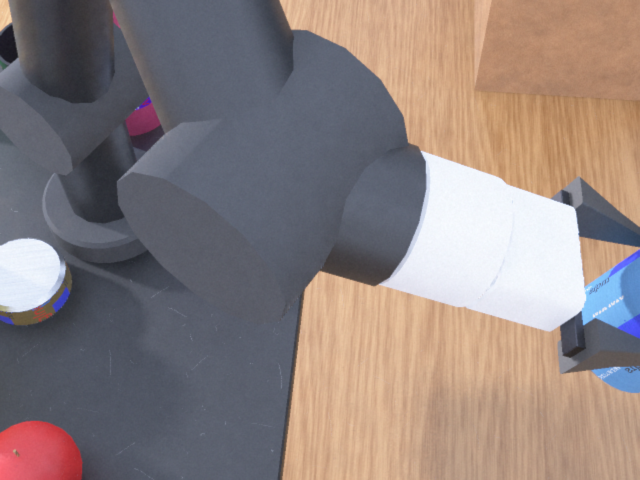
**Question:** Measure how far point (371, 470) and point (376, 55) are from each other. Measure in feet.
**Answer:** Roughly 3.1 feet in a straight line.

**Question:** So how far away from us is point (160, 307) in this picture, in feet?
**Answer:** Roughly 2.9 feet from the viewpoint.

**Question:** Point (194, 202) is how far from point (378, 387), in feet?
**Answer:** About 3.9 feet.

**Question:** Along the viewing direction, how far away is point (378, 387), in feet?
**Answer:** 5.1 feet.

**Question:** What distance is point (302, 452) from the camera at, in feet?
**Answer:** 4.9 feet.

**Question:** Is it point (194, 202) or point (371, 470) that's closer to the camera?
**Answer:** Point (194, 202).

**Question:** Distance of point (302, 452) relative to point (196, 149), in feet?
**Answer:** ~3.8 feet

**Question:** What distance is point (376, 55) from the camera at, in feet?
**Answer:** It's roughly 6.5 feet from the lens.

